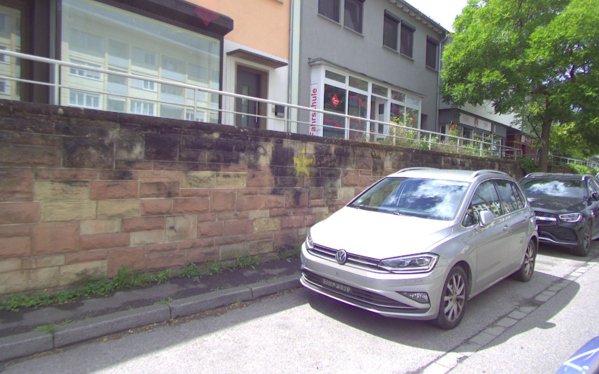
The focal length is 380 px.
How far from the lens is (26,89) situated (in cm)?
649

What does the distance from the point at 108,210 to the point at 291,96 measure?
790 centimetres

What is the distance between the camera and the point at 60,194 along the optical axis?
3.60 meters

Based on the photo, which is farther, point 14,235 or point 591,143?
point 591,143

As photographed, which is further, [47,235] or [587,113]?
[587,113]

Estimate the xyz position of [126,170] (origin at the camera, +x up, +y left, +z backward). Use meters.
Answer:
(0.18, 1.90, -4.01)

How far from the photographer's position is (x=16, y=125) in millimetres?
3267

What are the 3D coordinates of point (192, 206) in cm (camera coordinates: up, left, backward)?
(-23, 132, -459)

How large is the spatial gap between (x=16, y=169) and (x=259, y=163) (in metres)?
2.86

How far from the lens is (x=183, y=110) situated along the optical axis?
8.96m

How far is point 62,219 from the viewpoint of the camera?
3.63 metres

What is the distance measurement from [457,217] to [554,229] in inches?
198

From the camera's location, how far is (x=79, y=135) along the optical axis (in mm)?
3668

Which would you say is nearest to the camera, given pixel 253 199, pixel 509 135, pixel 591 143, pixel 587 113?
pixel 253 199

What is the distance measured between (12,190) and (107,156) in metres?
0.89

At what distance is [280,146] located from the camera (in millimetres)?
5545

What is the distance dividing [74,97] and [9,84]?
1104 mm

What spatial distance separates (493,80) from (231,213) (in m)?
9.85

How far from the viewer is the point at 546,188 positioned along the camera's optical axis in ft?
33.1

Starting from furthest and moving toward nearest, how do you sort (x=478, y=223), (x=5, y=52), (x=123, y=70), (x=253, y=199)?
(x=253, y=199), (x=478, y=223), (x=123, y=70), (x=5, y=52)

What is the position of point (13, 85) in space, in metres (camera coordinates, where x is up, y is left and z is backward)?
(1.75, 5.12, -6.36)

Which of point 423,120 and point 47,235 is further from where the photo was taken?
point 423,120

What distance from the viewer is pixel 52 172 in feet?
11.5
